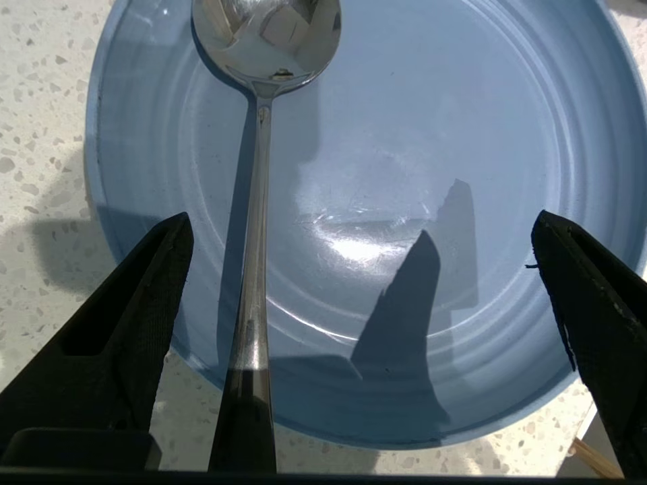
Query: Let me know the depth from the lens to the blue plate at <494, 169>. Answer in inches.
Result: 6.7 inches
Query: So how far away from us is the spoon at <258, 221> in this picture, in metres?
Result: 0.142 metres
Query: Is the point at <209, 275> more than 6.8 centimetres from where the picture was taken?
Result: Yes
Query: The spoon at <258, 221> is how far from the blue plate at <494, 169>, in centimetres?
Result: 9.5 centimetres
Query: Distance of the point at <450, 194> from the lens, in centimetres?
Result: 16.7 centimetres
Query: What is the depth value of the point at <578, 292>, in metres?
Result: 0.103 metres
